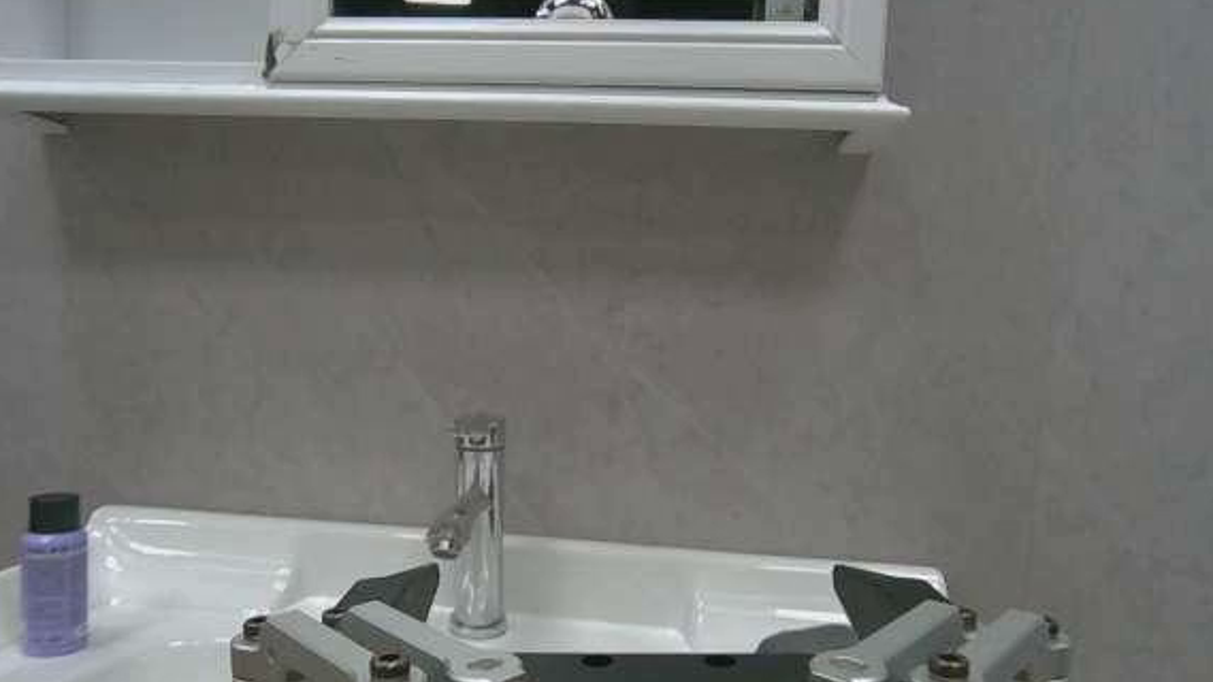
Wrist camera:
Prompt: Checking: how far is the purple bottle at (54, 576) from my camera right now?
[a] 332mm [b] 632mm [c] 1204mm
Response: [b] 632mm

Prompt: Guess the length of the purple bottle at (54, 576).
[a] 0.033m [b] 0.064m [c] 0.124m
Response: [c] 0.124m

